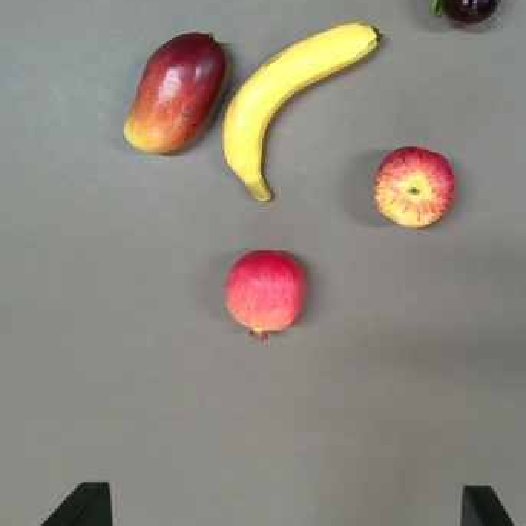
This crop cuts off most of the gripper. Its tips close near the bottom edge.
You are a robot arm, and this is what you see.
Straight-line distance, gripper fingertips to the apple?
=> 406 millimeters
